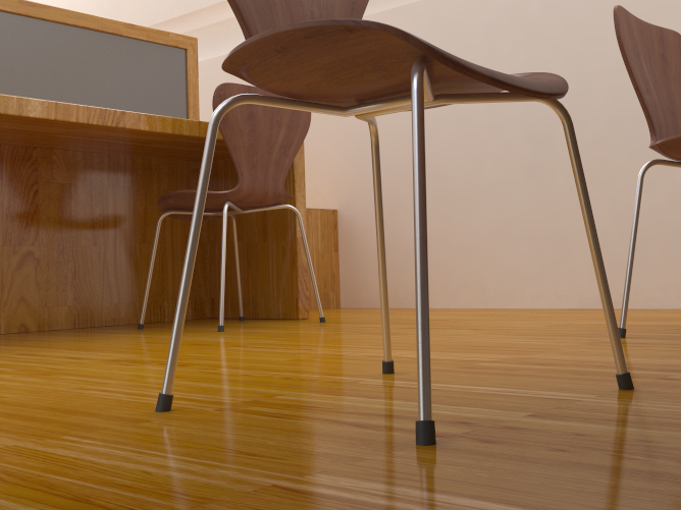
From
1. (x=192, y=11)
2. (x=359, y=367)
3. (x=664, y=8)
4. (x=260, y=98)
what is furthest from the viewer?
(x=192, y=11)

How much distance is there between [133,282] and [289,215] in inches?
22.1

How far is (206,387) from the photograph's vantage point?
1.22 m

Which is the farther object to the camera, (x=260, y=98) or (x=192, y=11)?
(x=192, y=11)

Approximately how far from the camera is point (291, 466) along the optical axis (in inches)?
27.8

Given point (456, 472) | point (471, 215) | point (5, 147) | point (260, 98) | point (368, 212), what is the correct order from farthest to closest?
point (368, 212), point (471, 215), point (5, 147), point (260, 98), point (456, 472)

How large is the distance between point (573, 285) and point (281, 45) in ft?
7.81

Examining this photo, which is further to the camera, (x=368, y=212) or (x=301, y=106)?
(x=368, y=212)

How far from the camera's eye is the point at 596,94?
3.06m

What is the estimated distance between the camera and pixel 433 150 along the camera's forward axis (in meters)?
3.50

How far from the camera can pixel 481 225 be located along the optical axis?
3.36m

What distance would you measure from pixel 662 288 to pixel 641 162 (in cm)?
41

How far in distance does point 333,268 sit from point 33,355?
2.06 m

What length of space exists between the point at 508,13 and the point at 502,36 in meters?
0.08

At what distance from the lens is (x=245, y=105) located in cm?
253

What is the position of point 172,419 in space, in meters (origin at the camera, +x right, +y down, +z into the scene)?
(-0.18, 0.17, 0.95)

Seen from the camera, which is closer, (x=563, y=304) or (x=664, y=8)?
(x=664, y=8)

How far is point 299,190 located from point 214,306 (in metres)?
0.56

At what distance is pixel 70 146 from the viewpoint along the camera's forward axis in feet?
8.91

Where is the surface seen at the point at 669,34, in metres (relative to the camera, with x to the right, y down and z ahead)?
(0.76, -0.51, 2.08)

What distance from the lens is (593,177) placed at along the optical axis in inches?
121

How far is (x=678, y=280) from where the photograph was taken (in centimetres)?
289

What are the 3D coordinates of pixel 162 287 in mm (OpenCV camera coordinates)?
(-605, 111, 3068)
